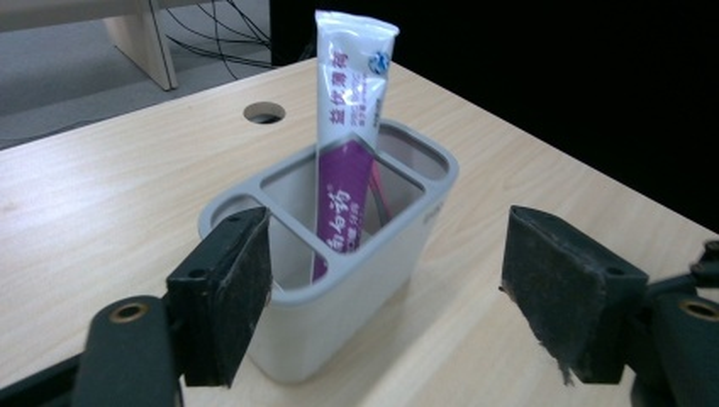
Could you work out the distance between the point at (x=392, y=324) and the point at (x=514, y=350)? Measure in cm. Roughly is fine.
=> 9 centimetres.
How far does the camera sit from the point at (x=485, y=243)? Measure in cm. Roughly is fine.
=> 34 centimetres.
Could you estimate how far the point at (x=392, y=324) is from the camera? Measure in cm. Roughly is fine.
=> 27 centimetres.
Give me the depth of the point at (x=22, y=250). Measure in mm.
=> 273 millimetres.
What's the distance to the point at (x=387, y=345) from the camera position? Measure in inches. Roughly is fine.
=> 10 inches.
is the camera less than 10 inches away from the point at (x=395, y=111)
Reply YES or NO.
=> NO.
